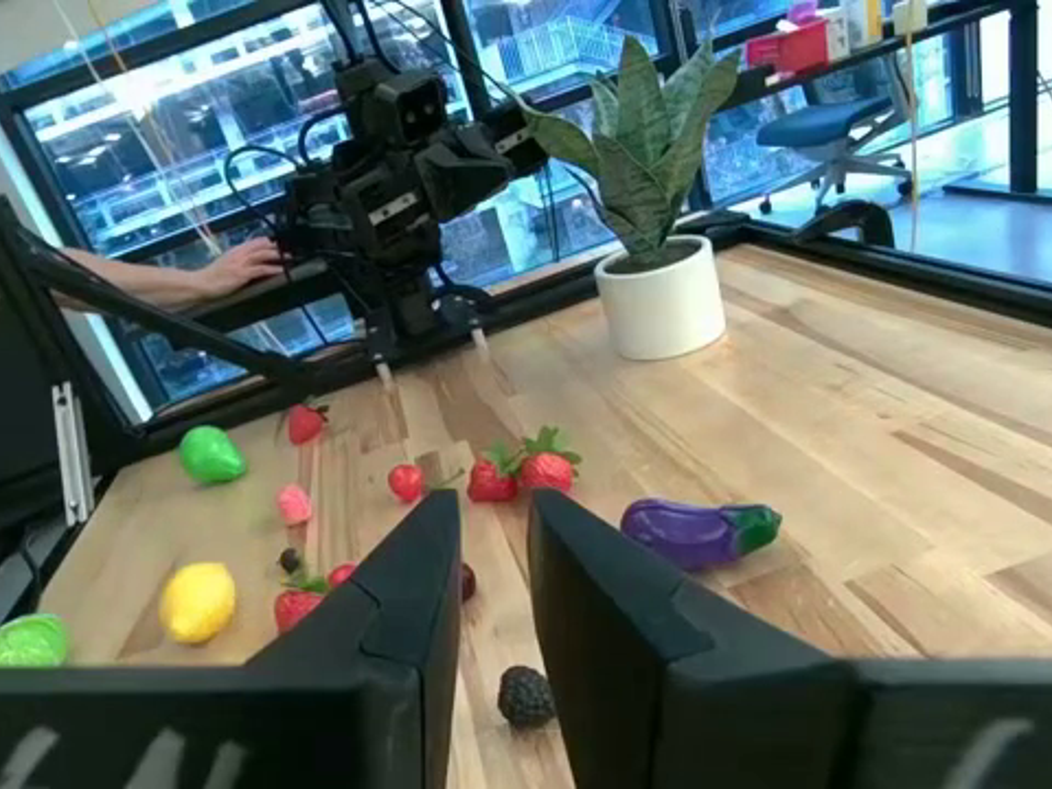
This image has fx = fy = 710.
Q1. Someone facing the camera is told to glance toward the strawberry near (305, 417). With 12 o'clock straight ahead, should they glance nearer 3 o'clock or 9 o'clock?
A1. 3 o'clock

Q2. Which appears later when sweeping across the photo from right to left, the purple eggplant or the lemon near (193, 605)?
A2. the lemon

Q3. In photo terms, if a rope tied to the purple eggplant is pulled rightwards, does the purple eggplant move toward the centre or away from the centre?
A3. away from the centre

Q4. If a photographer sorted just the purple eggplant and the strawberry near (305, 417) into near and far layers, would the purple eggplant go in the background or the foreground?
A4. the foreground

